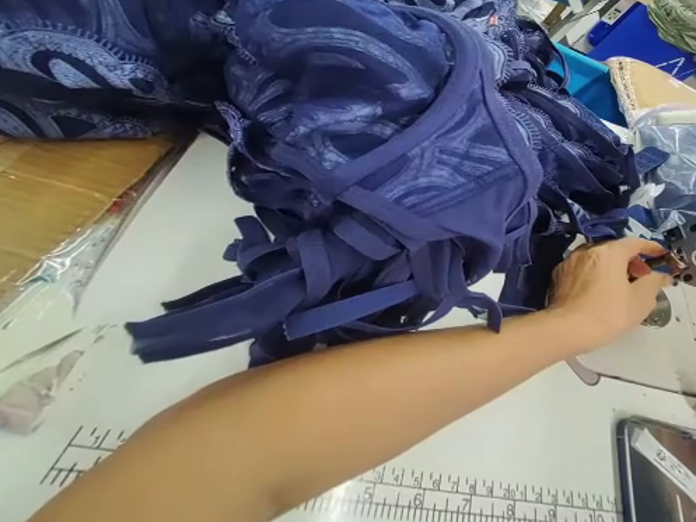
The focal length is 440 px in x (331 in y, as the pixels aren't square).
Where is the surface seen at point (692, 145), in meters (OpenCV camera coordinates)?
(0.383, -0.162, 0.416)

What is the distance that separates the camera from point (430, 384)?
20.0 cm

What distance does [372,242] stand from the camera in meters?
0.177

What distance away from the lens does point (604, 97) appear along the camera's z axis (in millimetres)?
672

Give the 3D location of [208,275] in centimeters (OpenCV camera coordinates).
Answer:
(-7.1, 0.8, 25.9)

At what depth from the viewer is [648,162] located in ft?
1.380

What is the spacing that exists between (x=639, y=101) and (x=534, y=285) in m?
0.493

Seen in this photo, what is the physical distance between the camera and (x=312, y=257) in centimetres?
18.5

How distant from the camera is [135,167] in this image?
27.1 cm

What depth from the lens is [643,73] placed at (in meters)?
0.610

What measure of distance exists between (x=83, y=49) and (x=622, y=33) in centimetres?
271.8

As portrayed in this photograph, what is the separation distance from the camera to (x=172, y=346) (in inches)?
7.56

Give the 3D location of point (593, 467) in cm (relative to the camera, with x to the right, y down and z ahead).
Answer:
(14.4, 15.8, 27.7)

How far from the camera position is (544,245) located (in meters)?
0.359
